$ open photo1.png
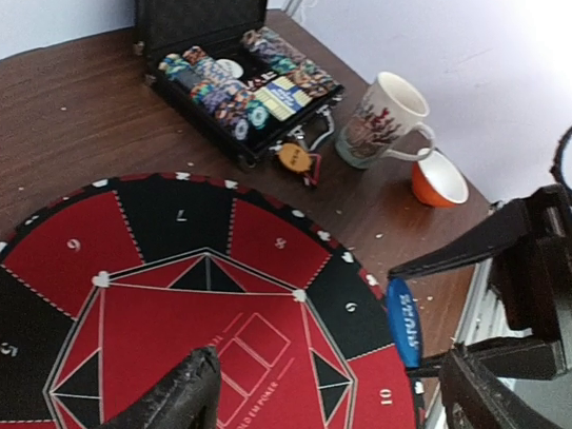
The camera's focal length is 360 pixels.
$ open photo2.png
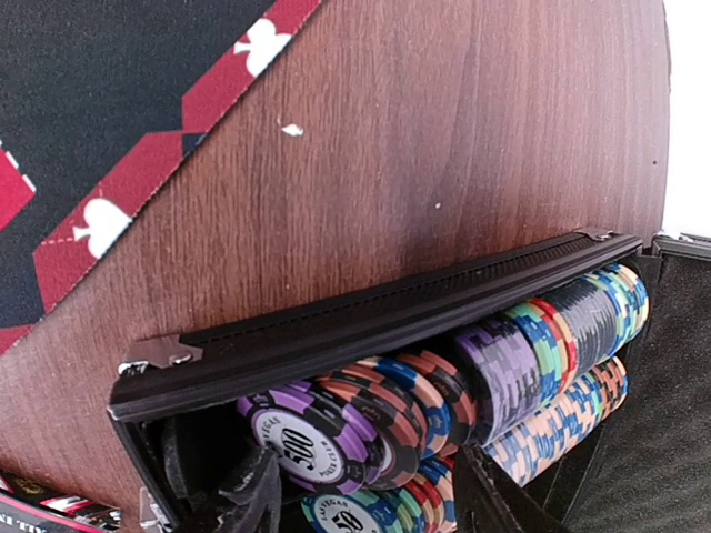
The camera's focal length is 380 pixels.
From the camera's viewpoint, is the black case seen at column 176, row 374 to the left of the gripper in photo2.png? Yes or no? Yes.
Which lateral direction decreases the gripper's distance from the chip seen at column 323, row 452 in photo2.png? left
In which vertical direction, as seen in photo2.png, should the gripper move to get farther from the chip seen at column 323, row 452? down
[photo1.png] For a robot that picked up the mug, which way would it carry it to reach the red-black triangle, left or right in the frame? left
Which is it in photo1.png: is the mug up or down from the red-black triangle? up
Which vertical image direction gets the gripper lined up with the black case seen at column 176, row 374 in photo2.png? up
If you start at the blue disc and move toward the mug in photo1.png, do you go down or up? up
